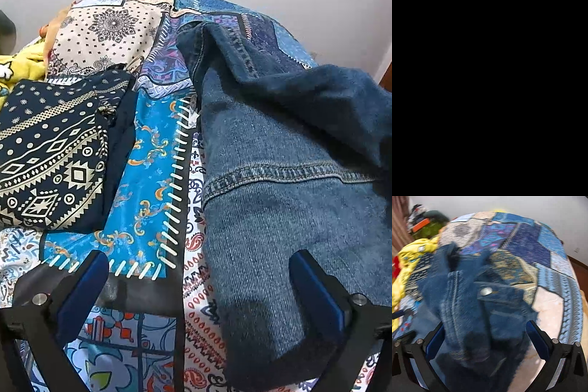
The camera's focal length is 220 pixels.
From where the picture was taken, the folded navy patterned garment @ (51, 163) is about 20.5 centimetres away.
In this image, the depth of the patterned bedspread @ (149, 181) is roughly 19.4 centimetres.
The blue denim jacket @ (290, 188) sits 12.8 centimetres from the camera.
